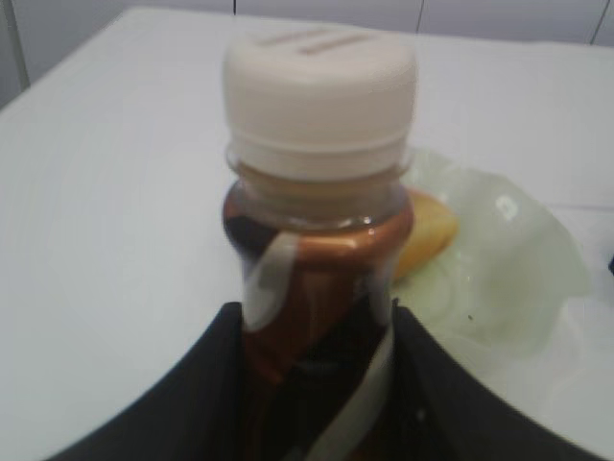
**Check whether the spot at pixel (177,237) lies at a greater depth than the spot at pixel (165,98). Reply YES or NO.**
NO

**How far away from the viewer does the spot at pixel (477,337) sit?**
It's roughly 29.8 centimetres from the lens.

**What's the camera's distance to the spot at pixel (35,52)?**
Roughly 98.9 centimetres from the viewpoint.

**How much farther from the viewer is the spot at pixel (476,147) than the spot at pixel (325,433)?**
43.9 centimetres behind.

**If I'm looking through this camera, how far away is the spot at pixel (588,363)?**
It's roughly 29.0 centimetres from the lens.

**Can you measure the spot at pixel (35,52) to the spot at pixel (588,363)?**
About 110.0 centimetres, straight-line.

